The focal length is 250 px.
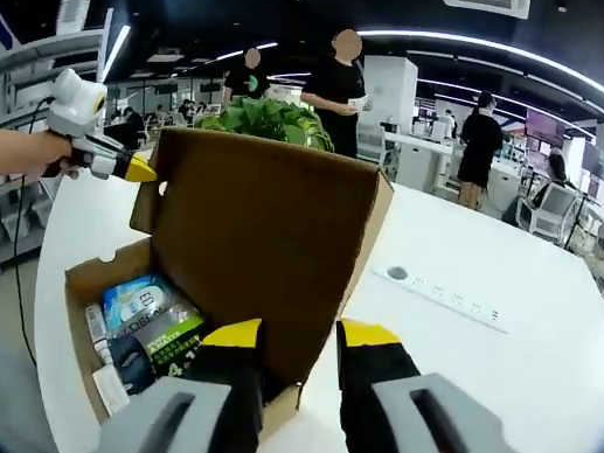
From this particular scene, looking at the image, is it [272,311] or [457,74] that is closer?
[272,311]

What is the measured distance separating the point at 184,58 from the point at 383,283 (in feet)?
22.851

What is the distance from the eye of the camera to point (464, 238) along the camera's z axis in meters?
0.573

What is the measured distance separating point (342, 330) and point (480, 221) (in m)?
0.840

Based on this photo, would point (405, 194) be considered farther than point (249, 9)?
No

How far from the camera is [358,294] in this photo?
1.253ft

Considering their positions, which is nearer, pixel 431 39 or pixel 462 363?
pixel 462 363

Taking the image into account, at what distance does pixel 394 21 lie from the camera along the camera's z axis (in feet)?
8.565

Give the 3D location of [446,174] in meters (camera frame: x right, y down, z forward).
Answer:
(1.763, -0.612, 2.572)

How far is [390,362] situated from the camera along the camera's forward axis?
0.235ft

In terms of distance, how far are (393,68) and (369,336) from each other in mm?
5868

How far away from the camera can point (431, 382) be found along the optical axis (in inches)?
2.15

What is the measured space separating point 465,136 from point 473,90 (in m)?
4.210

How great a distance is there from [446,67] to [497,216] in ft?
13.631

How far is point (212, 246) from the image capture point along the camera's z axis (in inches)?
8.94

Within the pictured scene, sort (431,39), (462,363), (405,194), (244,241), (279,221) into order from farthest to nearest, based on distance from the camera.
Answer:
(431,39) > (405,194) > (462,363) > (244,241) > (279,221)

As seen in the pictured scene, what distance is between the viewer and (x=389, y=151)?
3.090 m

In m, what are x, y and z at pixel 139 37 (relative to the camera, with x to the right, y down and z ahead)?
(-3.289, -3.751, 3.007)

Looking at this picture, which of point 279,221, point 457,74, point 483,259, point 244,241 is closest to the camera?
point 279,221

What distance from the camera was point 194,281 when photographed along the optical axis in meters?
0.249

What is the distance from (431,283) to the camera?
1.341 ft

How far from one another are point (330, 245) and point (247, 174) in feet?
0.310

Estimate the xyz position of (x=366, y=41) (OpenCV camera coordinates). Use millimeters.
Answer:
(1342, -3788, 3881)
